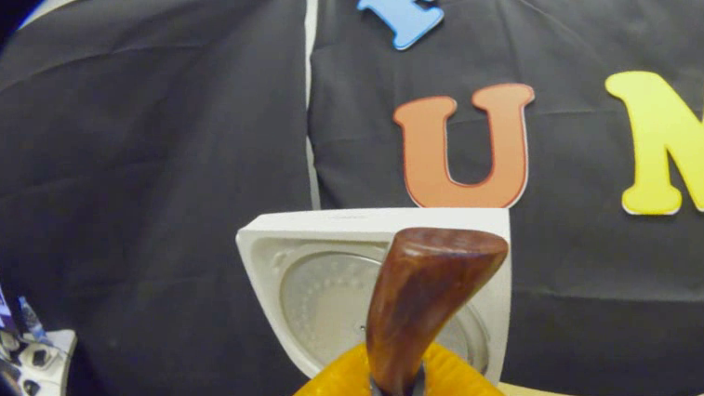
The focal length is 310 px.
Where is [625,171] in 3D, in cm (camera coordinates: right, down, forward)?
(43.8, -6.3, 32.7)

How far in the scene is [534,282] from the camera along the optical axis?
43.4 cm

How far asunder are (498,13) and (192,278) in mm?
982

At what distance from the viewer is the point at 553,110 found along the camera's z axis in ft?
1.370

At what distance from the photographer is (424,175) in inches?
24.16

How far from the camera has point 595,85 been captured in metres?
0.353

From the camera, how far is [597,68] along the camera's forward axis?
0.344 m

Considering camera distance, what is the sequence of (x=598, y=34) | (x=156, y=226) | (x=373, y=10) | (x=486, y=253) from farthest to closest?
(x=373, y=10) → (x=156, y=226) → (x=598, y=34) → (x=486, y=253)

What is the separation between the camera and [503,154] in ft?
1.609

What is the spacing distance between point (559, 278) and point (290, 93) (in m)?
0.836

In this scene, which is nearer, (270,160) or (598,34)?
(598,34)

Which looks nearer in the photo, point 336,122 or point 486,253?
point 486,253

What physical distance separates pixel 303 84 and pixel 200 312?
761 millimetres

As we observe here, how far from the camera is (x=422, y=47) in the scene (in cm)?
61.1

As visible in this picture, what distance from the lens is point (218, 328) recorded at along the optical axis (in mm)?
625

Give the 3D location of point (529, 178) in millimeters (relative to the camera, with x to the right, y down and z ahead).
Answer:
(308, -44, 452)

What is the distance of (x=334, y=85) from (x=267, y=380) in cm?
95.0

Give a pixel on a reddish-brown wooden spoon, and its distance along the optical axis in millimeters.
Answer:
(419,298), 75 millimeters
